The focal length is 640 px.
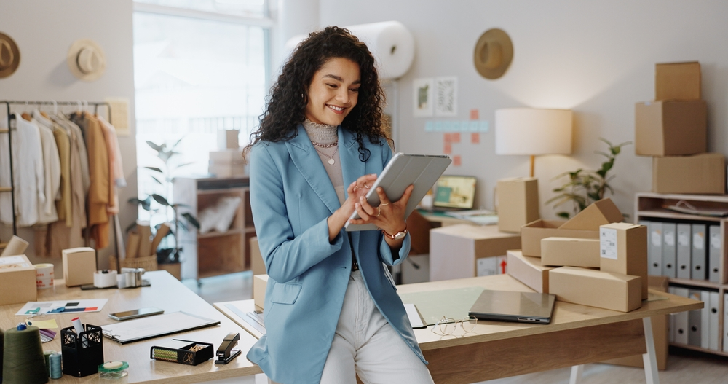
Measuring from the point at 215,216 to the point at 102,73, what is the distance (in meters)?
1.54

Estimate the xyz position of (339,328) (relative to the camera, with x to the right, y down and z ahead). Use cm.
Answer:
(-6, 35, 163)

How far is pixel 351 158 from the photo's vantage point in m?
1.74

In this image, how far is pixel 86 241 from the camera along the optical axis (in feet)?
15.8

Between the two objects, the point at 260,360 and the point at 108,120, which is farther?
the point at 108,120

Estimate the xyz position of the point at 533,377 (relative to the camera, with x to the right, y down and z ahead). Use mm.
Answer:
(891, 977, 3391)

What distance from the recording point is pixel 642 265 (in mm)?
2273

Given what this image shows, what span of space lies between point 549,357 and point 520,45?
2.97 m

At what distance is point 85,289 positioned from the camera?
2582 mm

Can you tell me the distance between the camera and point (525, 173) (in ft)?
15.4

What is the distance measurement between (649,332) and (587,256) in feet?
1.13

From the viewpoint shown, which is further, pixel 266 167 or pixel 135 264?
pixel 135 264

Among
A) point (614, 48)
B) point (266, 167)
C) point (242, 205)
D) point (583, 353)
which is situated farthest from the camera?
point (242, 205)

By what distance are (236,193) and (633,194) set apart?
340 centimetres

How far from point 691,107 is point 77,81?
4332 millimetres

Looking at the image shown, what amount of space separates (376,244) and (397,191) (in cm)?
22

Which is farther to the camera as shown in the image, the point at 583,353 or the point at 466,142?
the point at 466,142

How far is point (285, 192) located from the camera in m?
1.65

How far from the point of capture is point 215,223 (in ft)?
19.0

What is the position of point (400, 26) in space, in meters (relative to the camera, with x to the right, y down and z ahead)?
(0.30, -1.35, 5.28)

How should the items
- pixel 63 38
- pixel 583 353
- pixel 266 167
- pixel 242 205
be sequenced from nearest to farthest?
pixel 266 167 → pixel 583 353 → pixel 63 38 → pixel 242 205

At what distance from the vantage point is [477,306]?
2.17 metres

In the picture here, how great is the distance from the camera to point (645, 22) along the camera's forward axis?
3930 millimetres
